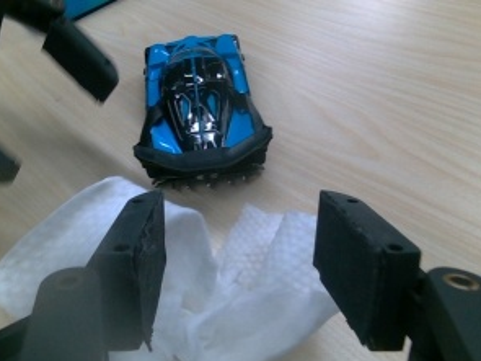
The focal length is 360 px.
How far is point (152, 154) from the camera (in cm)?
16.7
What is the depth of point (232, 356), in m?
0.134
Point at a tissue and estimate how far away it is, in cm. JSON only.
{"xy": [224, 319], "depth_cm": 13.7}
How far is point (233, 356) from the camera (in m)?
0.134
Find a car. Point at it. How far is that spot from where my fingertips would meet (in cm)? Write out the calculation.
Where the fingertips would meet: at (237, 216), depth ≈ 11.2 cm
Car: at (202, 106), depth ≈ 19.0 cm
Forward = object depth - fingertip depth = 19.0 - 11.2 = 7.8 cm
Right of the fingertips ≈ -1.2 cm
Down from the fingertips ≈ -5.4 cm
Total distance = √(forward² + right² + down²) = √(7.8² + (-1.2)² + (-5.4)²) = 9.6 cm
